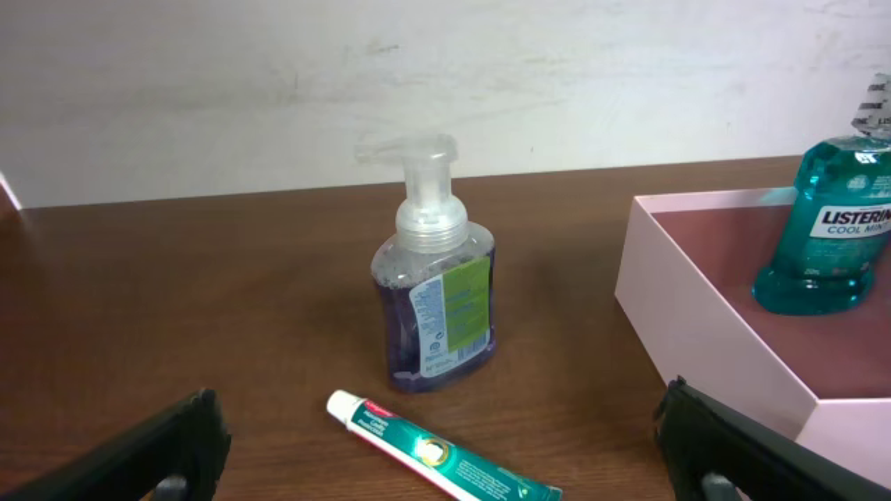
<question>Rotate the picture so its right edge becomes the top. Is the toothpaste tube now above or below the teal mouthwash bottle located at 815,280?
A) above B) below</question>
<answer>B) below</answer>
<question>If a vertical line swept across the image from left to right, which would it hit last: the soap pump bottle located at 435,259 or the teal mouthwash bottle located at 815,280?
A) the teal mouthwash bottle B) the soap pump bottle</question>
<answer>A) the teal mouthwash bottle</answer>
